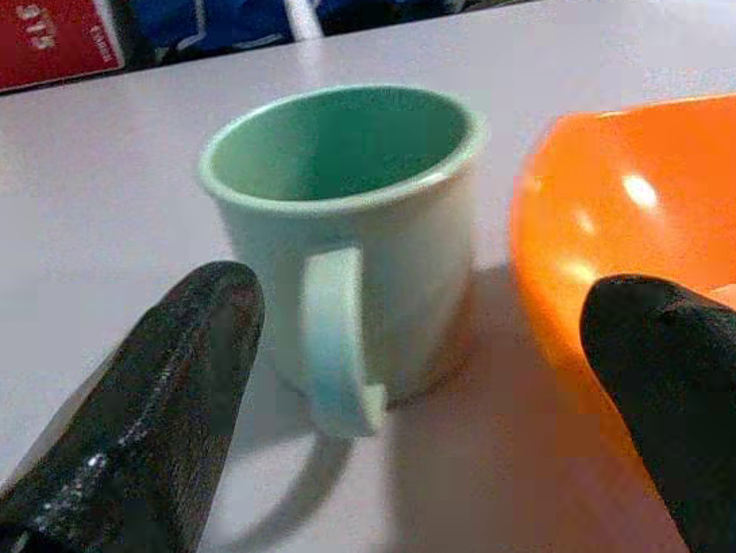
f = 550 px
What's the as-the-crow-flies distance from the mint-green ceramic mug at 343,244 to the spot at pixel 322,292, in millimetres? Roughly is fine. Answer in a sentence.
I'd say 14 mm.
What is the depth value of the spot at pixel 322,292, in millimetres? Roughly is fine. Answer in a sentence.
The depth is 139 mm.
What's the range from the camera to the mint-green ceramic mug at 343,244, in millimetres? Roughly is fine. Tell me briefly.
About 141 mm.
Which one is closer up, the spot at pixel 624,394 or the spot at pixel 340,110? Answer in a sentence.
That would be the spot at pixel 624,394.
